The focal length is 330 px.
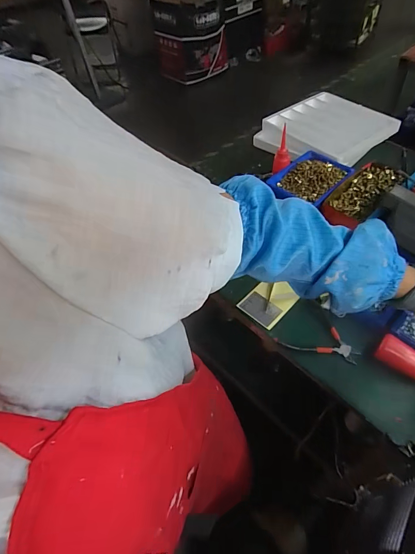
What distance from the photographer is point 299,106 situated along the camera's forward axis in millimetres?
1081

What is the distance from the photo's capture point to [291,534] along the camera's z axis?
1.012m

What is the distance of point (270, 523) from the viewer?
105.0 centimetres

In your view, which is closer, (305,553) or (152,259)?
(152,259)

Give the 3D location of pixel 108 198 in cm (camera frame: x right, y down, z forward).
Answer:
(-4.6, -3.8, 16.2)

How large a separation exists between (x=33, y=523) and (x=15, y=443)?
0.118 feet

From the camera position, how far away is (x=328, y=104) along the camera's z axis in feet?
3.604

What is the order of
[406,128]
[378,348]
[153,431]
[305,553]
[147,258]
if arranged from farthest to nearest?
[406,128], [305,553], [378,348], [153,431], [147,258]

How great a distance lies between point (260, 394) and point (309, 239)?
32.75 inches

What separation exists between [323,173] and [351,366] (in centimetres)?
51.2

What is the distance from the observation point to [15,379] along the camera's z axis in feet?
0.478

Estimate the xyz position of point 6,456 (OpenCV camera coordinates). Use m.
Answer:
(-0.082, 0.074, 0.150)

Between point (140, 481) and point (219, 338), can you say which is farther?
point (219, 338)

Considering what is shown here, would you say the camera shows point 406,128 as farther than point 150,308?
Yes

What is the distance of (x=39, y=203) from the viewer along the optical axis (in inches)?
5.57

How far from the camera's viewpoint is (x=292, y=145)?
968 mm

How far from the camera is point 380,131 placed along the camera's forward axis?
3.061 ft

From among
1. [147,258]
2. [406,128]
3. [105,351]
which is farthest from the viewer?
[406,128]

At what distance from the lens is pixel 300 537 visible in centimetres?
99.8

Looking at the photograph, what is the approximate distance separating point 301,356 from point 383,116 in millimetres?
863

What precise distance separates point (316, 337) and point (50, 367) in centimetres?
54.0

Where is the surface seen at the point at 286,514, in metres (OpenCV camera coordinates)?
(0.257, 0.746, 1.037)

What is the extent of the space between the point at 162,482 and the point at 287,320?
460 mm
